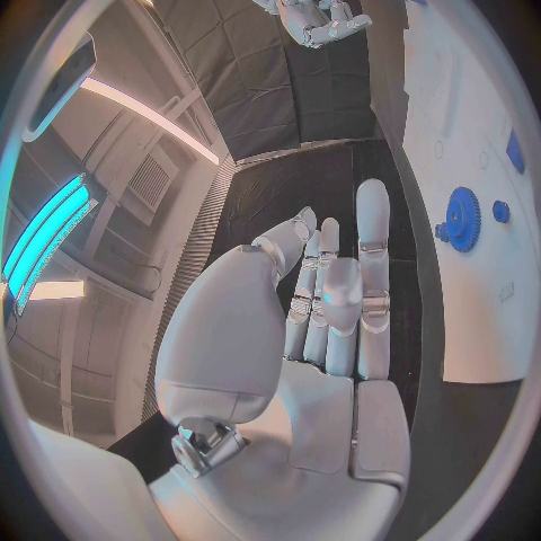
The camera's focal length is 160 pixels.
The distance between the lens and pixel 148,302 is 1.26 metres.
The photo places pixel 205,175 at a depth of 1.70 metres.
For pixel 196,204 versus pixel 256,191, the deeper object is pixel 196,204.
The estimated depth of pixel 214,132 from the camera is 2.11 metres.
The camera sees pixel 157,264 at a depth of 1.38 metres.
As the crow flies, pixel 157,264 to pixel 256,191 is 1.24 metres.
